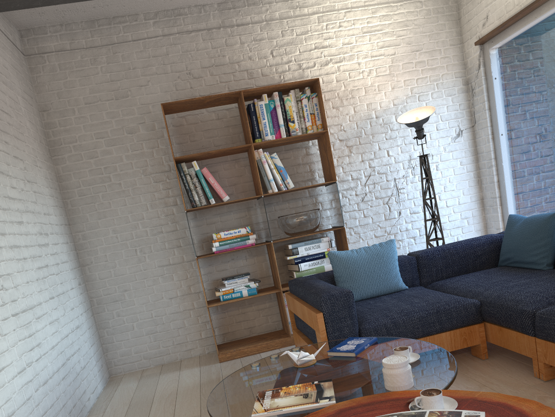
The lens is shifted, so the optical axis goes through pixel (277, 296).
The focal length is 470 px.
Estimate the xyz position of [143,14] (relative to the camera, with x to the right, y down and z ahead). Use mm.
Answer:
(-1143, -2401, 4025)

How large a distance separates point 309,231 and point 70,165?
7.03 feet

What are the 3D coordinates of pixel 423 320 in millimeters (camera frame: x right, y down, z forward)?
(882, 141, 2864)

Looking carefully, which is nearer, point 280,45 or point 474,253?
point 474,253

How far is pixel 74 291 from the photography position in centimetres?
382

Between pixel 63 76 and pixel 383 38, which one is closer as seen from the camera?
pixel 63 76

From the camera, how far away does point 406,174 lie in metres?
4.59

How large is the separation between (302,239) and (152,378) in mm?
1857

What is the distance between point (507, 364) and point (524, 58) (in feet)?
8.87

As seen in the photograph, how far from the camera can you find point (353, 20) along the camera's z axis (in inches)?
170

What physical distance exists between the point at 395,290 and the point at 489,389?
3.59 ft

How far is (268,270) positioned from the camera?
4.49m

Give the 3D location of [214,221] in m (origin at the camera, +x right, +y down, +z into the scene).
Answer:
(-0.58, -0.69, 4.35)

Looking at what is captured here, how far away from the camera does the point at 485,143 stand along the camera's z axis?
451 cm

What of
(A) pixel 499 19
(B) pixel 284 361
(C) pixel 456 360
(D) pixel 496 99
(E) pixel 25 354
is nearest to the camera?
(B) pixel 284 361

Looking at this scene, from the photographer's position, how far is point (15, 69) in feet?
11.8

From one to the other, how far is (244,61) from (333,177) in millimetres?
1317

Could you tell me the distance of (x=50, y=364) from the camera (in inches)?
116

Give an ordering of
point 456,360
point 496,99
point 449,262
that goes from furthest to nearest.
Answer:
point 496,99, point 449,262, point 456,360

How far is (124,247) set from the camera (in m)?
4.25

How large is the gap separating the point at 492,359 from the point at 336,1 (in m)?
3.42

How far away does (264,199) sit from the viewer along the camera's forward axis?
4.39 meters

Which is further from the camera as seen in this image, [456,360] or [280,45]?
[280,45]
